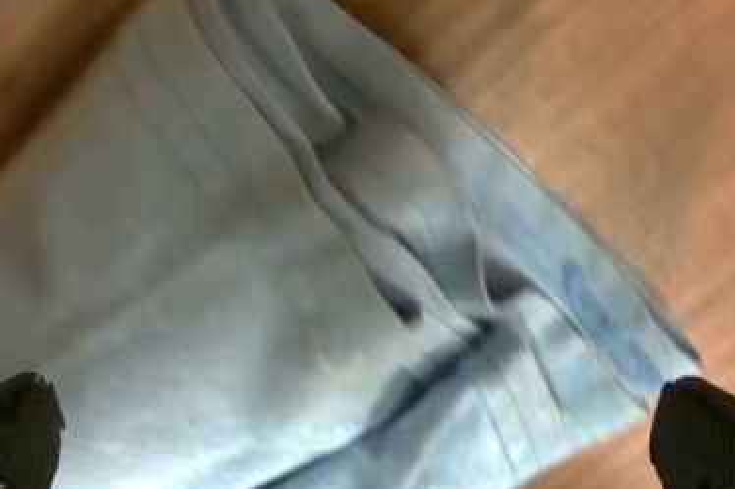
Query: teleop check: sideways distance from claw to the cloth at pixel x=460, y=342? Measure in inches. Answer in JSON. Count left as positive.
Result: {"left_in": -0.9}
Query: Checking: how far is the cloth from my camera right now? Measure in inches. Answer in JSON.
Result: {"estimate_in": 5.6}
